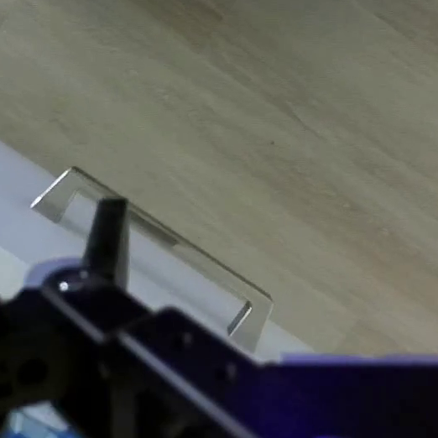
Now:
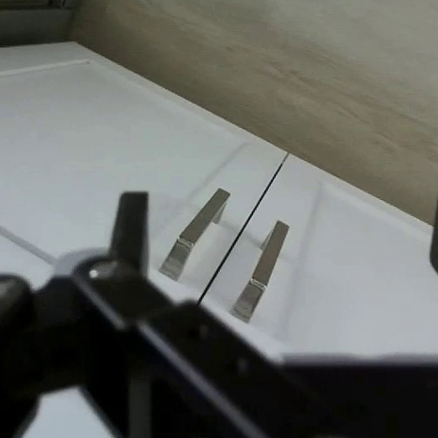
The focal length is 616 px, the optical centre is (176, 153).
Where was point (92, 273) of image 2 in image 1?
on the gripper
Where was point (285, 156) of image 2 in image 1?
hidden
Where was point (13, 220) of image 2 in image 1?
out of view
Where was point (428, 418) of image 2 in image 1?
on the gripper
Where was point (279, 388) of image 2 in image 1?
on the gripper
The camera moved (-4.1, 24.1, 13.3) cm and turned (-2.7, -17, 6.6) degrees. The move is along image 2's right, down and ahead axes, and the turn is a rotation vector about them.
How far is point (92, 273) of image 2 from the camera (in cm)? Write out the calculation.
In image 1: it moves with the camera, so can't triangulate
Estimated depth ≈ 11.7 cm
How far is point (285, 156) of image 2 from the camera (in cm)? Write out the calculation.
In image 1: hidden, so can't triangulate
Estimated depth ≈ 94.1 cm
